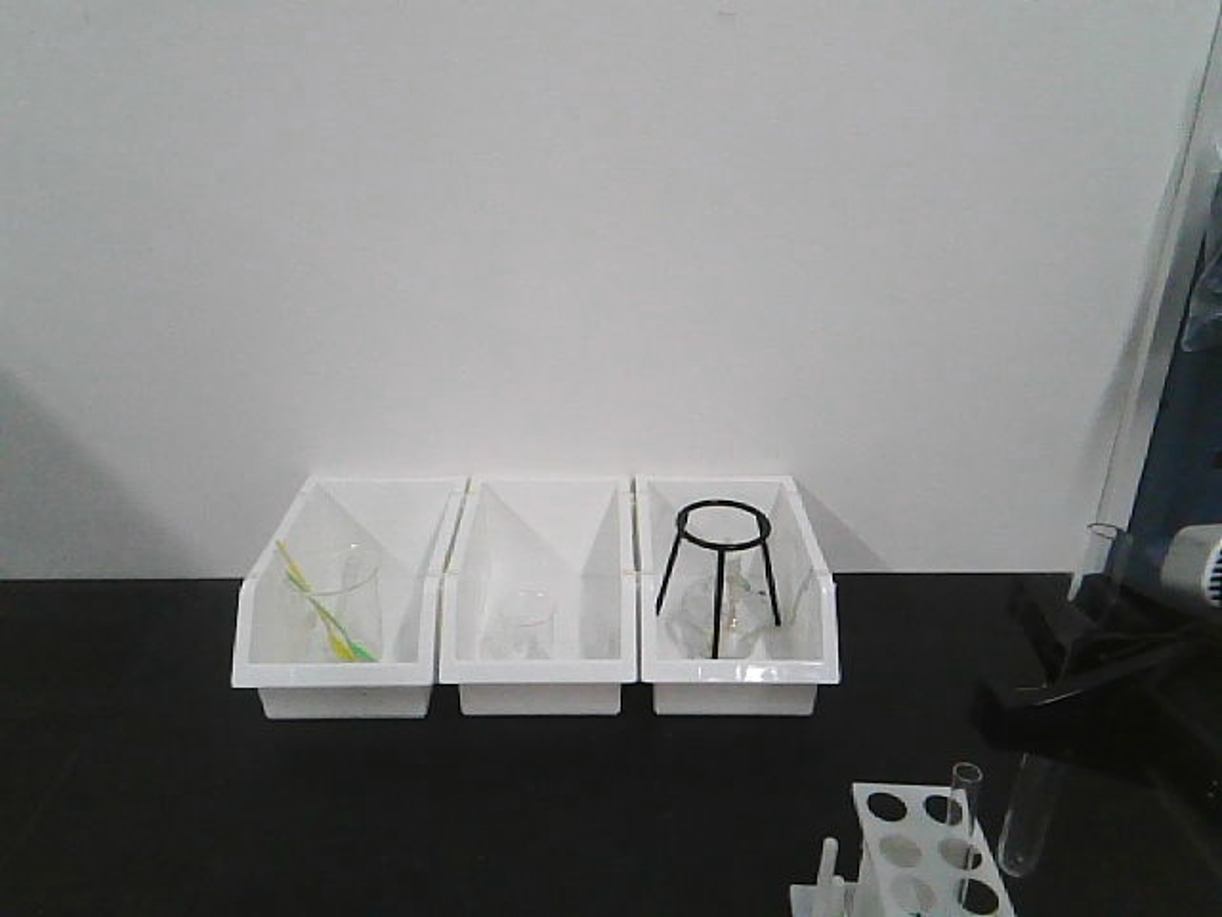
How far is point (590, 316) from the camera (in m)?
0.854
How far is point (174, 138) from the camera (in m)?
0.787
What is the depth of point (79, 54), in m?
0.753
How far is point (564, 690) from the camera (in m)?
0.753
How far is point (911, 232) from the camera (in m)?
0.830
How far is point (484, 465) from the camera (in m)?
0.911
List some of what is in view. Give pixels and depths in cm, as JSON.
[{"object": "black wire tripod stand", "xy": [682, 537], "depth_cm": 91.9}, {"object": "clear glass flask", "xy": [724, 614], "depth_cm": 84.1}, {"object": "yellow green stirring rod", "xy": [340, 640], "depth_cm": 82.9}, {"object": "small clear glass dish", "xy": [526, 618], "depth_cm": 87.9}, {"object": "clear glass beaker", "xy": [344, 572], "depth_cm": 92.2}]
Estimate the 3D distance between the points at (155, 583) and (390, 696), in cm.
36.1
